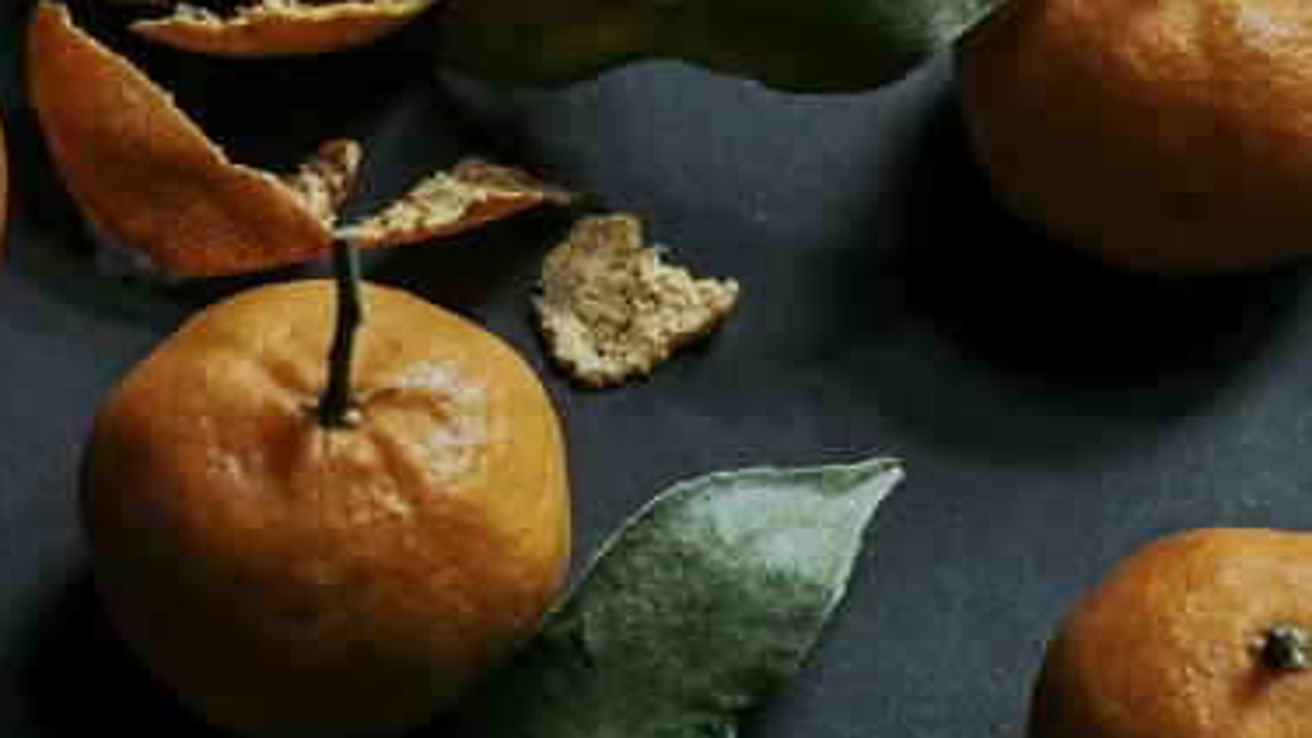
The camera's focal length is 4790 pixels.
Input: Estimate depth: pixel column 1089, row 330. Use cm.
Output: 58.1
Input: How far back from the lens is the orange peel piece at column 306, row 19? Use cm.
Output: 57.9
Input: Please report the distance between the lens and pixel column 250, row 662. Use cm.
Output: 53.3
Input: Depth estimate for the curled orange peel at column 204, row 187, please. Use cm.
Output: 57.5
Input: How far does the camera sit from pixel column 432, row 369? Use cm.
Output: 54.2
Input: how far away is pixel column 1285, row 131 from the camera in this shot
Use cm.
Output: 56.0
